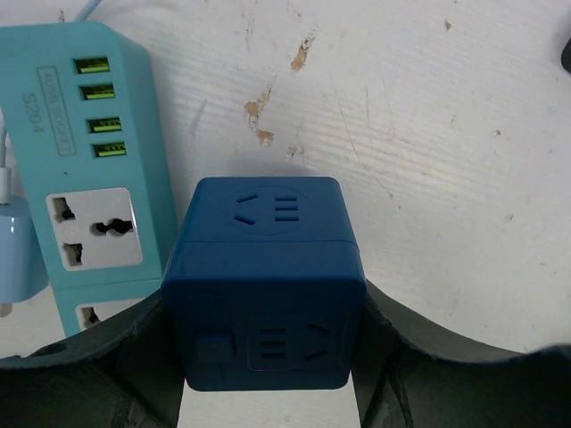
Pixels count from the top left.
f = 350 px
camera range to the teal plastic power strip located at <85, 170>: 0.139 meters
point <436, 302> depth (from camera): 0.193 meters
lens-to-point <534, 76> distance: 0.167 meters
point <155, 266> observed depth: 0.150 meters
